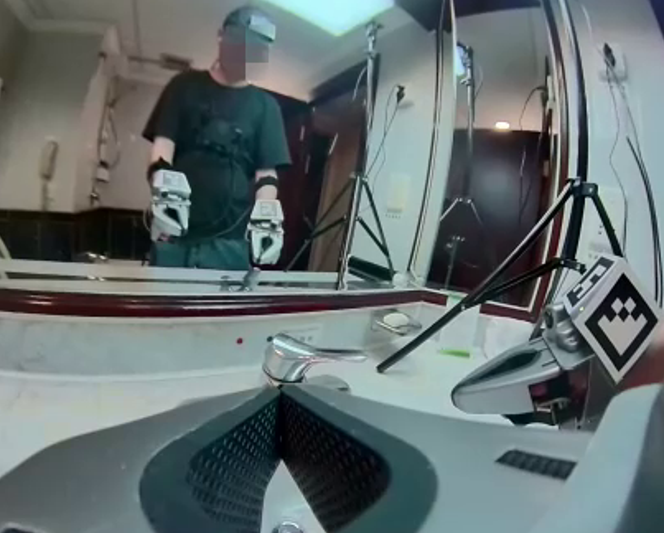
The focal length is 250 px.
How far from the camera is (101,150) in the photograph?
1.308 meters

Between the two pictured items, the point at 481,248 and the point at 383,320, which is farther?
the point at 481,248

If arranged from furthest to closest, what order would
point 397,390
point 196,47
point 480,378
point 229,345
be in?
point 196,47
point 397,390
point 229,345
point 480,378

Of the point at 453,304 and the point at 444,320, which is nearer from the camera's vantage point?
the point at 444,320

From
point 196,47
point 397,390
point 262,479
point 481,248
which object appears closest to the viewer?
point 262,479

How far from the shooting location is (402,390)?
1.409 ft

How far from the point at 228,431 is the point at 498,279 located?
1.566ft

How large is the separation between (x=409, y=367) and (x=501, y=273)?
26.0cm

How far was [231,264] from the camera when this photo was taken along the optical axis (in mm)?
911

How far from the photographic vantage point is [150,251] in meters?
0.742

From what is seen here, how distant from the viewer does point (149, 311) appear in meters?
0.266

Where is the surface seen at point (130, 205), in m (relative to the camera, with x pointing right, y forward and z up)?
(-1.647, 1.593, 0.517)

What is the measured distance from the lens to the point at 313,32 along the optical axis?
1262mm

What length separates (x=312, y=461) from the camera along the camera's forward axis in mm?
81

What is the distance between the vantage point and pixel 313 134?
5.943 ft

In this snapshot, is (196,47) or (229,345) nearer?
(229,345)

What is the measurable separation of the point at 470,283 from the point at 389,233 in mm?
393

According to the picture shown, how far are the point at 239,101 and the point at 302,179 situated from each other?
46.22 inches

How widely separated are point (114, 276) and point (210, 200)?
1.364 feet

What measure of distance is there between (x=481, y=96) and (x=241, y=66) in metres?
0.890

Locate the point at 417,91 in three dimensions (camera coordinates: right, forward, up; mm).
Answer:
(416, 981, 772)

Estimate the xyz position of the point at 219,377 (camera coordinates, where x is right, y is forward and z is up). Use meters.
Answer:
(-0.169, 0.341, -0.176)

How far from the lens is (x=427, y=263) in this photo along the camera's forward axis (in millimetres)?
968
